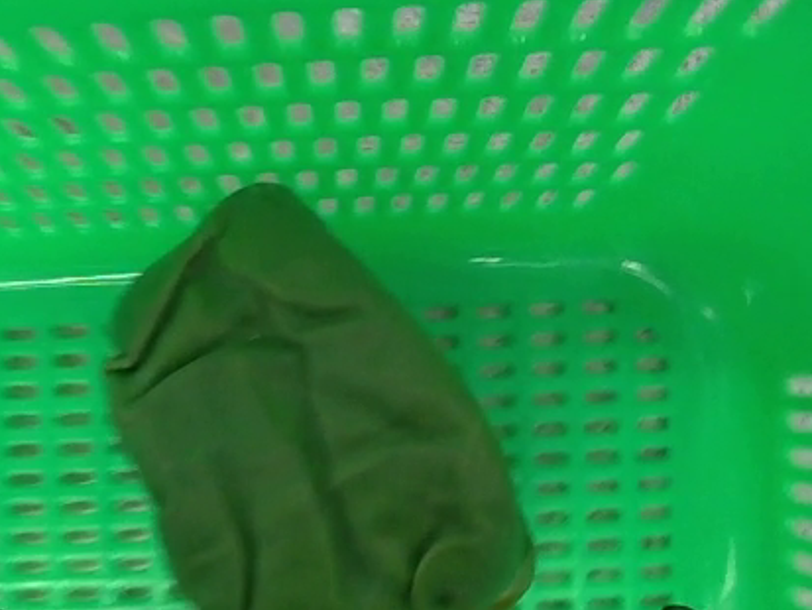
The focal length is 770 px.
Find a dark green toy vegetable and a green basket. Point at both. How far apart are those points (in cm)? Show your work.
Dark green toy vegetable: at (317, 457), depth ≈ 11.5 cm
Green basket: at (622, 134), depth ≈ 12.6 cm
Difference across the image ≈ 7.2 cm
Depth difference = 12.6 − 11.5 = 1.1 cm
Distance = √(difference across the image² + depth difference²) = √(7.2² + 1.1²) = 7.3 cm
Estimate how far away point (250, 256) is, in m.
0.12
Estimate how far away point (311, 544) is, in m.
0.11
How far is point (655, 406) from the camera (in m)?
0.17
